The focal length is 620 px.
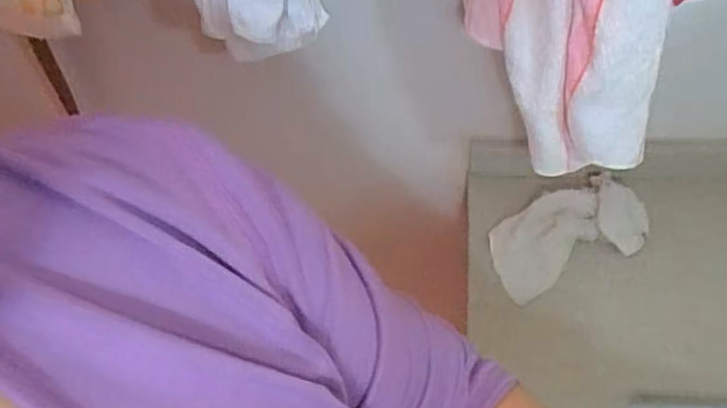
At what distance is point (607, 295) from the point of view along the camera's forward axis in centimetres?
59.9

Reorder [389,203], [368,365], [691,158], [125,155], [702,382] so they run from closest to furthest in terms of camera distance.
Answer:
[125,155] < [368,365] < [702,382] < [691,158] < [389,203]

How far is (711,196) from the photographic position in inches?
26.52

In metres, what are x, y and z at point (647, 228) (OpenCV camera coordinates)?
(0.293, 0.025, 0.634)

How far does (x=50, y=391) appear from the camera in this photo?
155 millimetres

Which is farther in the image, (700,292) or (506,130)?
(506,130)

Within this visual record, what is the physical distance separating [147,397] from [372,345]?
11.4cm

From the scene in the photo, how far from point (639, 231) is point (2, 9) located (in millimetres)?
625

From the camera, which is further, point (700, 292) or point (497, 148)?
point (497, 148)

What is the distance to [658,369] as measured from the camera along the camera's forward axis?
54.3 centimetres

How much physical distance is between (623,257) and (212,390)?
54.0 cm

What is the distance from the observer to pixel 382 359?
27.1 centimetres

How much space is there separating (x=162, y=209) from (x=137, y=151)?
0.075 feet

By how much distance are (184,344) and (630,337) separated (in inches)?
19.55

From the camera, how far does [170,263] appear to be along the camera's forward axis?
19.0cm

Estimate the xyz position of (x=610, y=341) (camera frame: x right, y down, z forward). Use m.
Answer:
(0.228, 0.127, 0.566)

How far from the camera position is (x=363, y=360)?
0.844ft

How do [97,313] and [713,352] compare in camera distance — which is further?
[713,352]

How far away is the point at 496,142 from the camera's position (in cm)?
70.6

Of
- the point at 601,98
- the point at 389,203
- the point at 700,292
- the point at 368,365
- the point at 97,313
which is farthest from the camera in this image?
the point at 389,203

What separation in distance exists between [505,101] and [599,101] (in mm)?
207

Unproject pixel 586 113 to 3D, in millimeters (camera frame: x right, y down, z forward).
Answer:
(177, -72, 488)

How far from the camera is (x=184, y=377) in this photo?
179mm
